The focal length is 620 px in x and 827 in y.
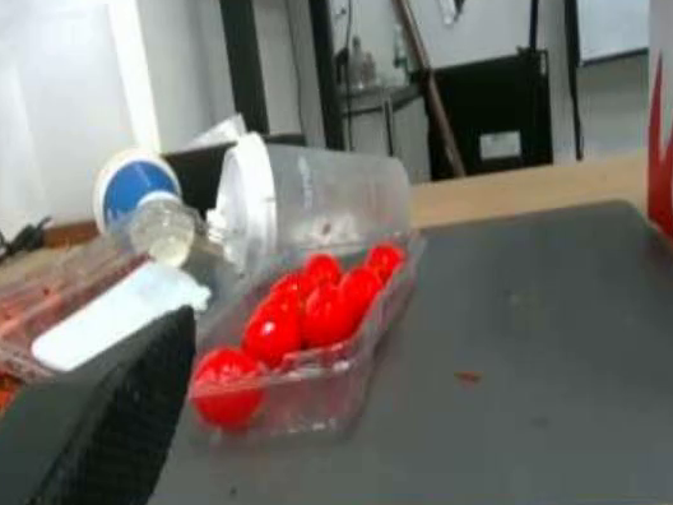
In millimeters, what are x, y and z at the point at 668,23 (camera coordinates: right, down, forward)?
(191, -99, 345)

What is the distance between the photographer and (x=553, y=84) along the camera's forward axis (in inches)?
105.44

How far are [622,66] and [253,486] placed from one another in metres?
2.746

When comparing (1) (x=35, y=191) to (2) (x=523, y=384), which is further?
(1) (x=35, y=191)

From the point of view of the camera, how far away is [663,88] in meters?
0.365

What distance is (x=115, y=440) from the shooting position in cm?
9.3

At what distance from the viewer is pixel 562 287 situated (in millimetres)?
376

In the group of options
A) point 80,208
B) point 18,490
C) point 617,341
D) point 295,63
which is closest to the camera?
point 18,490

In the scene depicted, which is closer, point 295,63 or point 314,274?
point 314,274

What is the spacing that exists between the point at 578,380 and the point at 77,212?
0.820 m

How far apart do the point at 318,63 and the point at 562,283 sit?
117.9 cm

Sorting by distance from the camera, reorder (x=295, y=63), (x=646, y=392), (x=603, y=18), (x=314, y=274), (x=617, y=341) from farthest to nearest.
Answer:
(x=603, y=18), (x=295, y=63), (x=314, y=274), (x=617, y=341), (x=646, y=392)

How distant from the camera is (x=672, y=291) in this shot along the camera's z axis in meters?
0.336

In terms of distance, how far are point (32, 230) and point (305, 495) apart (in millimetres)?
806

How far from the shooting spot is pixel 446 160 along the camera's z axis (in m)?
2.851

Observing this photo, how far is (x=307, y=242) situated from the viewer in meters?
0.497

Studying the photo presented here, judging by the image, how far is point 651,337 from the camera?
0.289 meters

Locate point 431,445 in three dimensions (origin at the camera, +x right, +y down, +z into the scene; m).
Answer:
(0.039, 0.059, 0.246)

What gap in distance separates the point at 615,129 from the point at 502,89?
512 mm

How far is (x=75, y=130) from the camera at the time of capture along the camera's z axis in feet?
2.963

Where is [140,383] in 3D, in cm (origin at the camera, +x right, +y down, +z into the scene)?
(-3.1, 1.6, 10.2)

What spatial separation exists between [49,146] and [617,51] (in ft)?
7.220

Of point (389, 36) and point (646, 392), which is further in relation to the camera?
point (389, 36)
